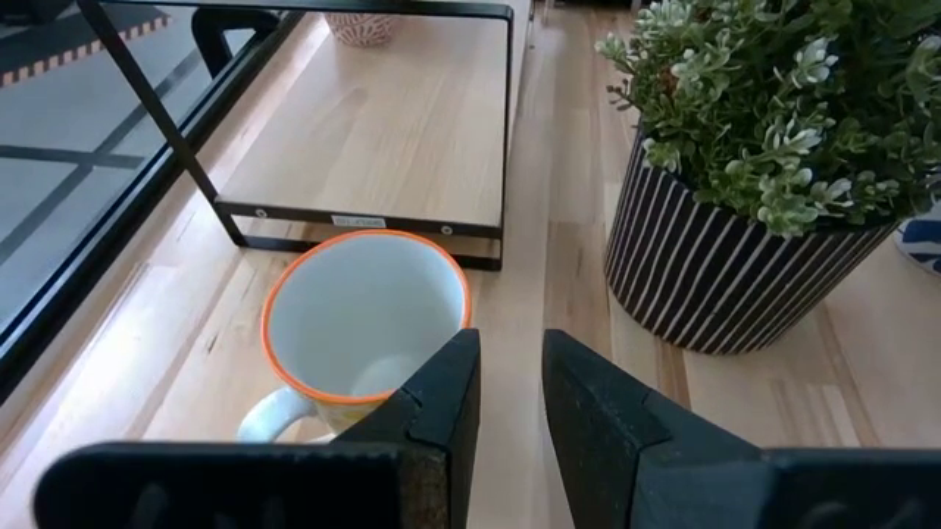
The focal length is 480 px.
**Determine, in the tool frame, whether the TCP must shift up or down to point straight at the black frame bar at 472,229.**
down

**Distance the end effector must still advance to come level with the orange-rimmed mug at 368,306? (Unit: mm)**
128 mm

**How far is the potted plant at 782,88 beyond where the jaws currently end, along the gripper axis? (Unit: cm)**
9.5 cm

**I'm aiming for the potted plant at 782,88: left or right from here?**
right

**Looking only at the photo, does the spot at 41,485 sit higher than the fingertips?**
no

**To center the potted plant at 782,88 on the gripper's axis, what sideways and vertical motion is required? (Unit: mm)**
107 mm to the right, 58 mm up

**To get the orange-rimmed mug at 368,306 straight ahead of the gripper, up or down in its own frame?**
down

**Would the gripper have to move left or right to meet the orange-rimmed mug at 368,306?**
left

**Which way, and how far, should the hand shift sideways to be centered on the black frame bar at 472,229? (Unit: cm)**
1.1 cm to the left

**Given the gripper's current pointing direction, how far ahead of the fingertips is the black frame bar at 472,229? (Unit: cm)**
20.4 cm

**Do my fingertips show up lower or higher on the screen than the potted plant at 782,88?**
lower

